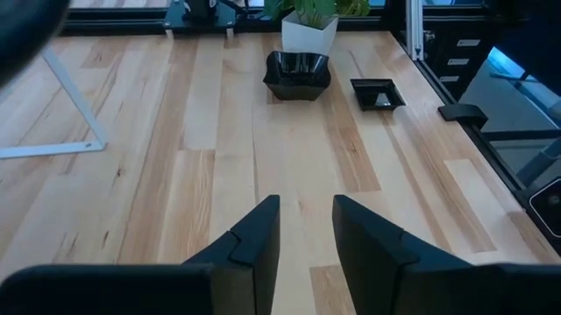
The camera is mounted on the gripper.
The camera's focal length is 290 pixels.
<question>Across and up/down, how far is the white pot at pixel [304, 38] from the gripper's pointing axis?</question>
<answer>It's 2.1cm to the right and 8.2cm up in the gripper's frame.</answer>
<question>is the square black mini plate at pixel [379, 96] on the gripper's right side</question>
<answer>yes</answer>
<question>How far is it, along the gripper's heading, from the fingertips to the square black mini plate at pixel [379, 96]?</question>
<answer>Roughly 31.0cm.</answer>
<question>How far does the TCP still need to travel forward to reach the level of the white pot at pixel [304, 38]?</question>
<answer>The white pot at pixel [304, 38]: 36.0cm.</answer>
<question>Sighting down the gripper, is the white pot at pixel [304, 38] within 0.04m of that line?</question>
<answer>no</answer>
